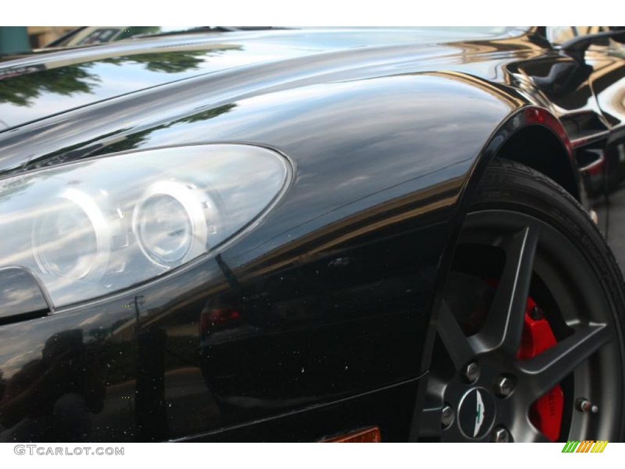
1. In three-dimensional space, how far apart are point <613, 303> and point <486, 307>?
They're about 0.21 metres apart.
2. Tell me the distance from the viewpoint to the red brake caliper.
Maybe 1.70 metres.
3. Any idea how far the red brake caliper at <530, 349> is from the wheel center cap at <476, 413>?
I get 0.18 metres.
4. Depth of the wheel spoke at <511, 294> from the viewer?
Somewhere near 1.61 metres.
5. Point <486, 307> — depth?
Estimated at 1.66 metres.
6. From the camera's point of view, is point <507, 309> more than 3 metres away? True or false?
False.
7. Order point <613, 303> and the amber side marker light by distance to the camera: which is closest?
That's the amber side marker light.
